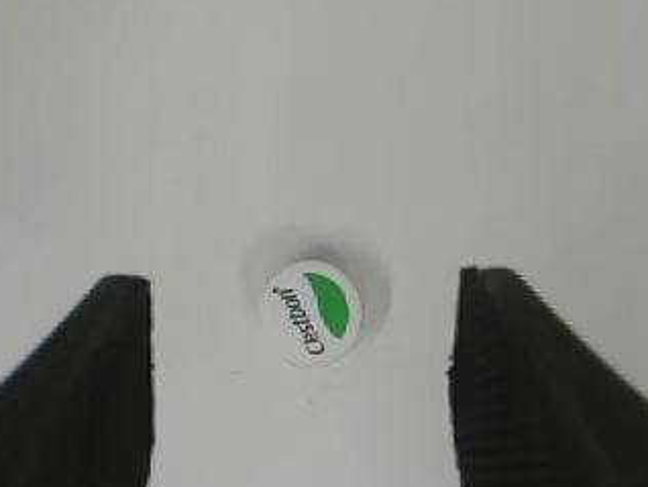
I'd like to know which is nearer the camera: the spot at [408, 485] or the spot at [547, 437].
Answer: spot at [547, 437]
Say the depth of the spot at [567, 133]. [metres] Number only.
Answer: 0.299
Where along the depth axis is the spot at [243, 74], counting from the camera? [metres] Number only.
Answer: 0.300
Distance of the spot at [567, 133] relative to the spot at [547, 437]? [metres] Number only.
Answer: 0.224
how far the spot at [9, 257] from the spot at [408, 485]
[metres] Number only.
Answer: 0.134
